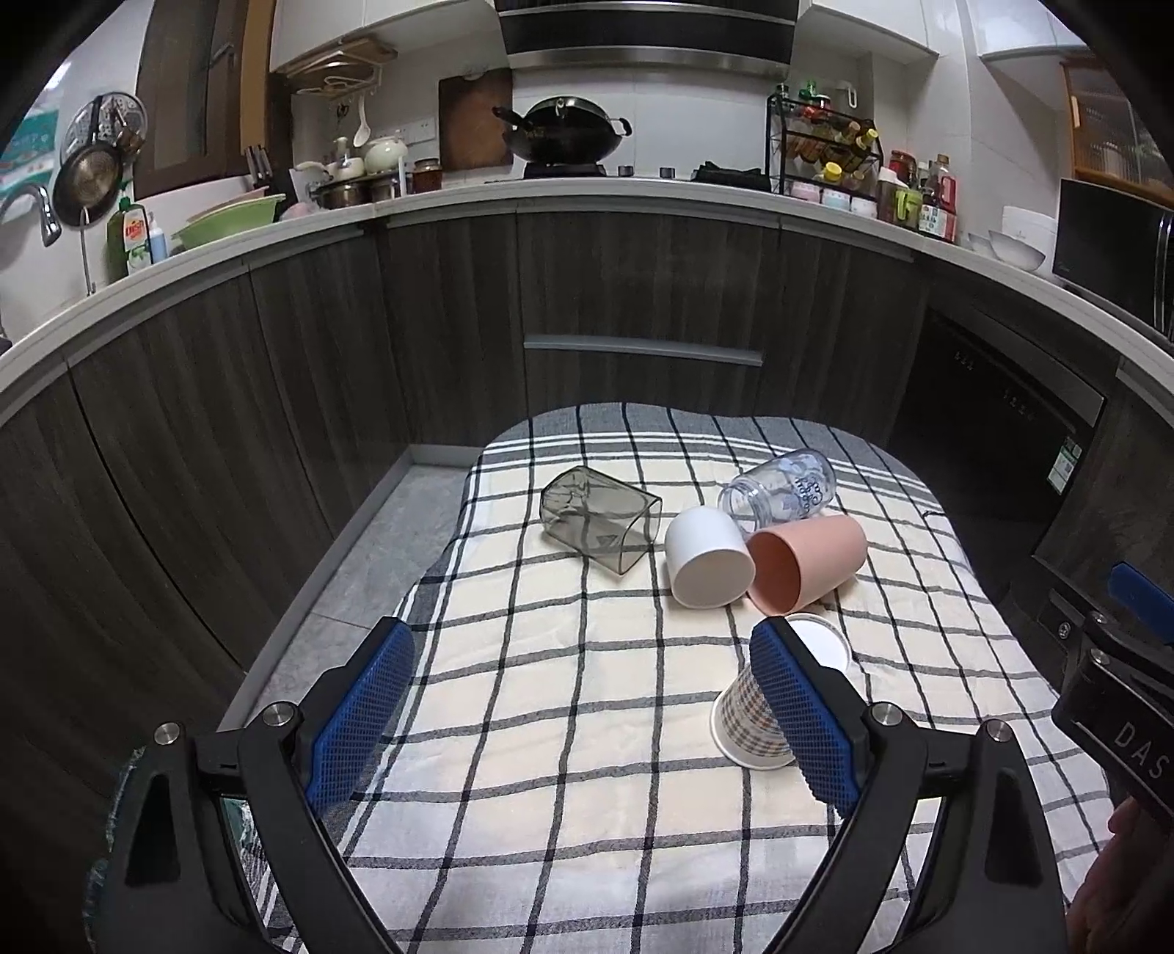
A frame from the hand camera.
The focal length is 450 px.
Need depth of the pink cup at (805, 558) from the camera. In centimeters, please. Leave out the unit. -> 31.3
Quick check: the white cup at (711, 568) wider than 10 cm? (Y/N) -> N
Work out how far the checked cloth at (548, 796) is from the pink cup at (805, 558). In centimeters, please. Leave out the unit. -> 24.8
